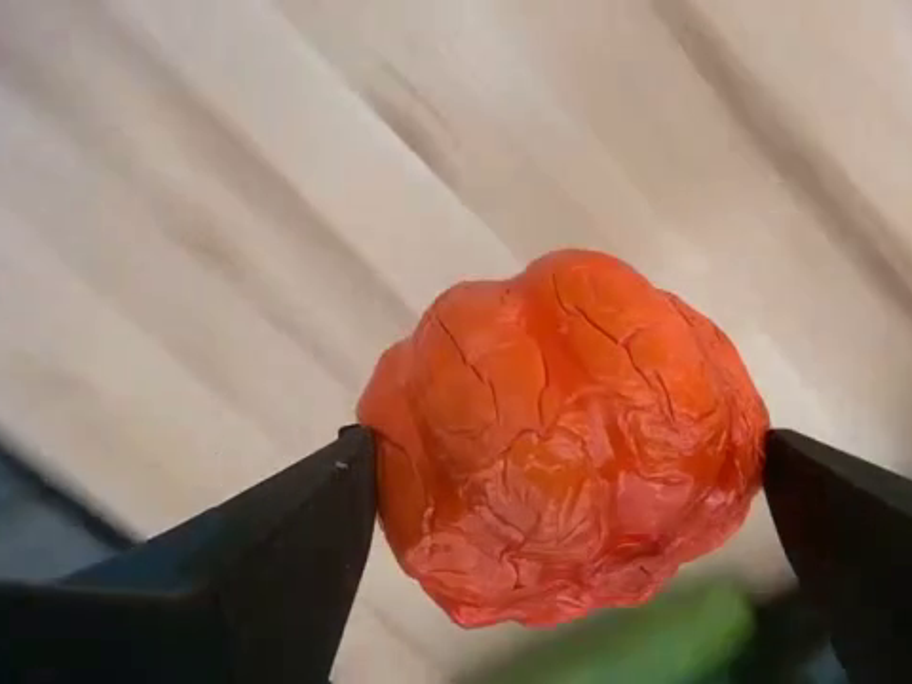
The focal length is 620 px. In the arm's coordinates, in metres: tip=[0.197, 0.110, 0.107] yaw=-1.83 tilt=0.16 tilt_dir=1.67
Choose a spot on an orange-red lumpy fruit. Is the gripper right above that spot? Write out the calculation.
Orange-red lumpy fruit: at (565, 437)
Where the gripper would land: (578, 448)
Gap right in the image ≈ -0.002 m
Gap up in the image ≈ 0.011 m
Image right, in the arm's axes = (cos(yaw), sin(yaw)) = (cos(-1.83), sin(-1.83)) = (-0.256, -0.967)
Image up, in the arm's axes = (-sin(yaw), cos(yaw)) = (0.967, -0.256)
Move = gap right × image right + gap up × image up = -0.002 × (-0.256, -0.967) + 0.011 × (0.967, -0.256) = (0.011, -0.001) m
Goal = tip + move = (0.197, 0.110) + (0.011, -0.001) = (0.208, 0.109) m
Distance to move = √(0.011² + (-0.001)²) = 0.011 m
Lined up (within 0.02 m)? 0.011 < 0.02, so yes
